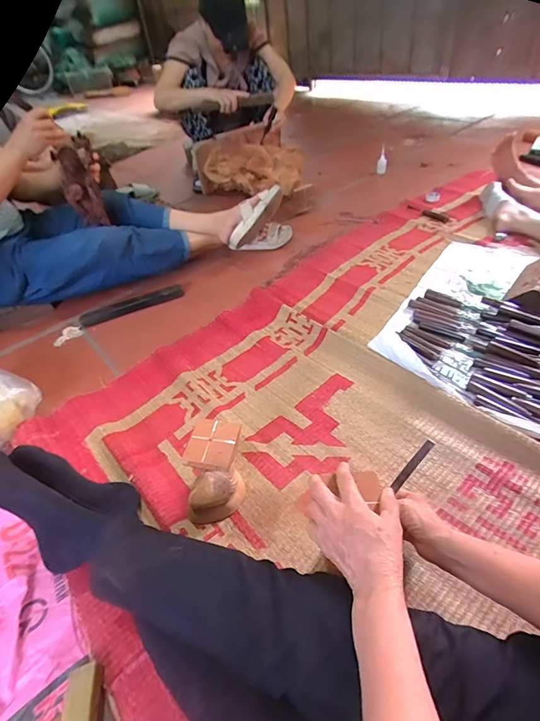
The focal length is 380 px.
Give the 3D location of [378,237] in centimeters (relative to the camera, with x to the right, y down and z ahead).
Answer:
(36.1, -40.9, 126.9)

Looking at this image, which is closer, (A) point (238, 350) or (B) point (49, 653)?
(B) point (49, 653)

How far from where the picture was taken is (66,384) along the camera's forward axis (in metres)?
0.910

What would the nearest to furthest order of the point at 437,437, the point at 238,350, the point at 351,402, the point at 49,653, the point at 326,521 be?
1. the point at 326,521
2. the point at 49,653
3. the point at 437,437
4. the point at 351,402
5. the point at 238,350

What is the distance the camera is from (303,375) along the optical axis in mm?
860

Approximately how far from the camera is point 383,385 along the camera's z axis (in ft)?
2.659

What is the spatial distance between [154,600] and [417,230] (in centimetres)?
122.4

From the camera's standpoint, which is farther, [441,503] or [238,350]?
[238,350]

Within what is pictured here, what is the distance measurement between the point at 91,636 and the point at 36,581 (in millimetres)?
131

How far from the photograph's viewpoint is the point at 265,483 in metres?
0.683

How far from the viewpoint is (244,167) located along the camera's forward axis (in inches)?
58.79

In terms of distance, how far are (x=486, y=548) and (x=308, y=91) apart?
2.586 m

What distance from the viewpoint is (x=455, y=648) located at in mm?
373

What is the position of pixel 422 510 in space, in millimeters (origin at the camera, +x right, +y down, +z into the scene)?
(209, 205, 520)

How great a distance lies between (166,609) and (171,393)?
48.0cm

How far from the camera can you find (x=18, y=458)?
22.31 inches

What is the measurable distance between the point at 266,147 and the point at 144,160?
2.653 ft

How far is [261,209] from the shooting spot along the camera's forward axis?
1.130m

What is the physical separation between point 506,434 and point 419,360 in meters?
0.207

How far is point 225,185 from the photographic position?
1534 millimetres

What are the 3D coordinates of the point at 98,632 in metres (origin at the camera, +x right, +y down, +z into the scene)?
(-0.244, 0.385, 0.539)

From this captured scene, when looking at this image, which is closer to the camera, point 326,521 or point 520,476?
point 326,521

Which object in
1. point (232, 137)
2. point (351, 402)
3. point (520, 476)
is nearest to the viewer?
point (520, 476)
